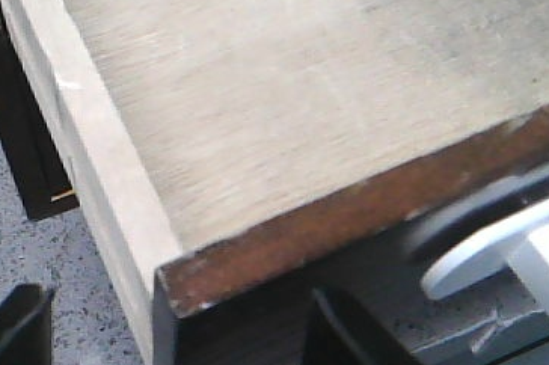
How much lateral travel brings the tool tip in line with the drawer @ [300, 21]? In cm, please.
right by 4.1

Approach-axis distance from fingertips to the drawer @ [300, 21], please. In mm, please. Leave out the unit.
140

